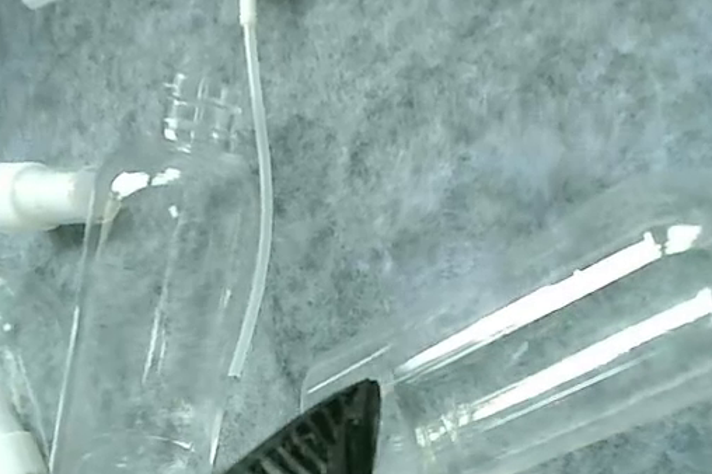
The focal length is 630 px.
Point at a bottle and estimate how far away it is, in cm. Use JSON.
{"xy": [658, 299], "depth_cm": 13.7}
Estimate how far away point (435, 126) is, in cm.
15.5
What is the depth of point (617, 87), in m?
0.137
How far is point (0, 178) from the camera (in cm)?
19.2
